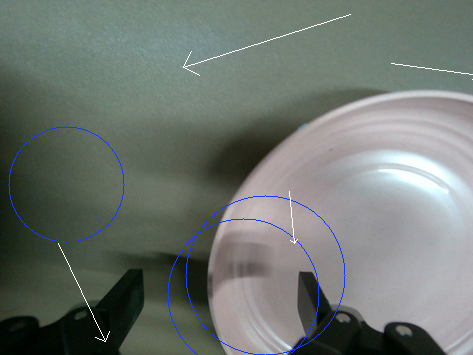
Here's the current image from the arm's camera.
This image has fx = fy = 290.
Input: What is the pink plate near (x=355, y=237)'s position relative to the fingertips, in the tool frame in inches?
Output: right by 3.1 inches / up by 1.1 inches / forward by 0.3 inches
